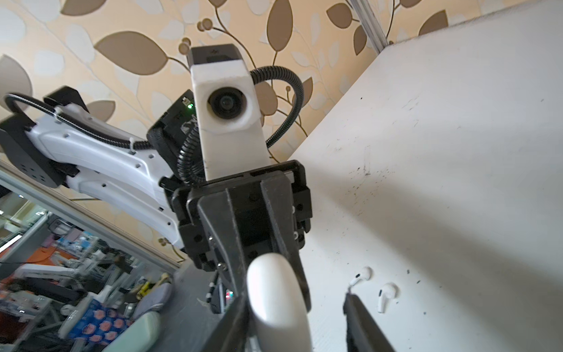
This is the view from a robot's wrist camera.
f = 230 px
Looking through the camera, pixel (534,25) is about 368 mm away.
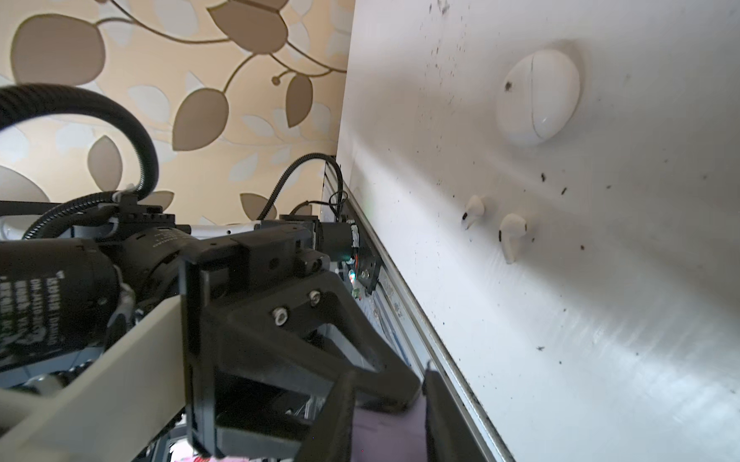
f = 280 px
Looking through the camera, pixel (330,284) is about 150 mm away.
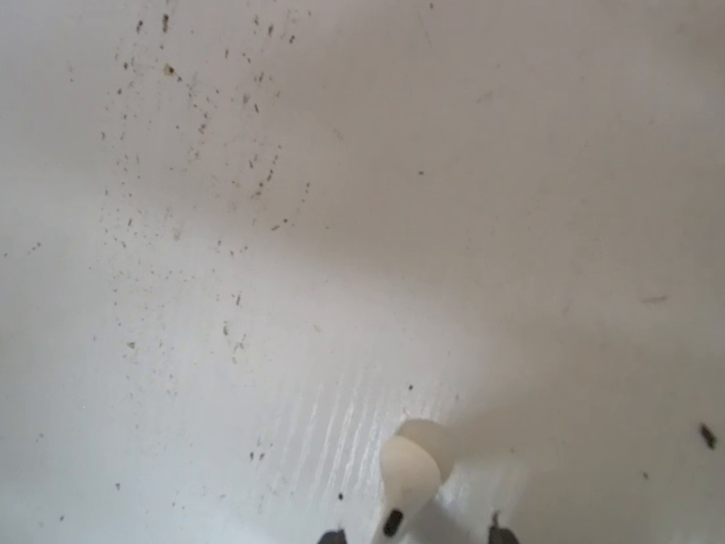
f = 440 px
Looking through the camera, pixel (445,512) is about 105 mm away.
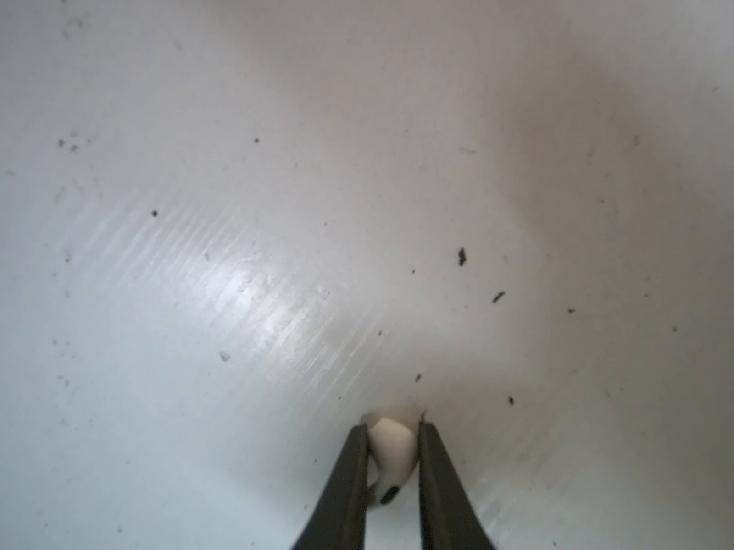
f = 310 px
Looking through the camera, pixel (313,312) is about 93 mm away.
